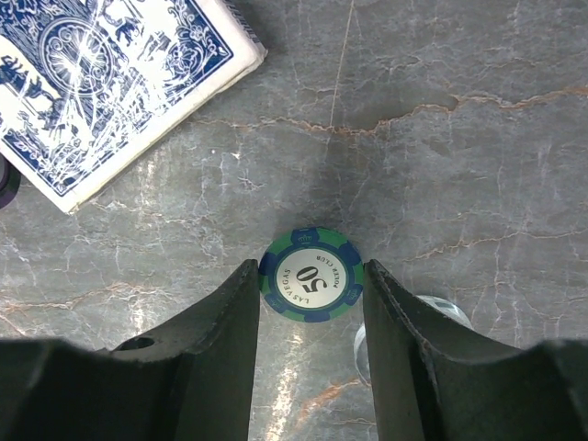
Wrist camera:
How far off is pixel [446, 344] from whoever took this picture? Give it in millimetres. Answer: 69 millimetres.
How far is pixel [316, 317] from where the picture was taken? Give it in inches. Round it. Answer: It's roughly 6 inches from the lens.
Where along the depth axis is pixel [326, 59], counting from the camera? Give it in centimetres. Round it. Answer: About 14 centimetres from the camera.
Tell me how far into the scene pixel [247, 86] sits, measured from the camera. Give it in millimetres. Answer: 143 millimetres from the camera.
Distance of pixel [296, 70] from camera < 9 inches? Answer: Yes
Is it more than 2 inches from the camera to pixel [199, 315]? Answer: Yes
